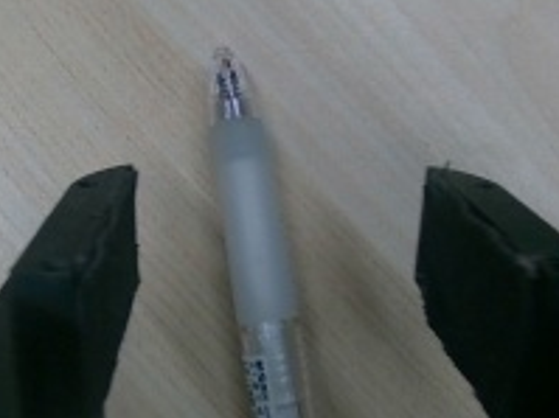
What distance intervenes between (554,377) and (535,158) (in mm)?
69

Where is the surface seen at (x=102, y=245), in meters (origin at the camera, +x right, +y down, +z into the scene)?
(-0.022, 0.005, 0.074)

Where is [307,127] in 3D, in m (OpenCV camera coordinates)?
(0.006, -0.017, 0.130)

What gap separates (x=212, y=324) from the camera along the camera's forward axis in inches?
4.83

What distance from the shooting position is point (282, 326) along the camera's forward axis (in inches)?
4.47

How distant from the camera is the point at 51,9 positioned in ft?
0.419

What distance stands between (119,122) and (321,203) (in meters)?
0.046

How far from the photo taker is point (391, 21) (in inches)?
5.31

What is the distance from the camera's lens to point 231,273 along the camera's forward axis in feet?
0.385

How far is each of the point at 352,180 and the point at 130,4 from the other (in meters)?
0.062

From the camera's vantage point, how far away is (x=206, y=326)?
0.402 ft

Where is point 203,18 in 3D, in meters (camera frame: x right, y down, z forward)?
(-0.017, -0.042, 0.131)

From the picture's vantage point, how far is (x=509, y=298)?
0.246 feet

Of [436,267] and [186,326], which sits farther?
[186,326]

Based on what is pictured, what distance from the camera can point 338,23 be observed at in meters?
0.134

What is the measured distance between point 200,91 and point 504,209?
7.0 centimetres

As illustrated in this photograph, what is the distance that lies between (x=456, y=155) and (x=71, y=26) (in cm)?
8.7

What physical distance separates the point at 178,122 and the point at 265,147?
20 mm

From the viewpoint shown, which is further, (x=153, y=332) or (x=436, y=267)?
(x=153, y=332)

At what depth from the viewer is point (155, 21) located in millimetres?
130
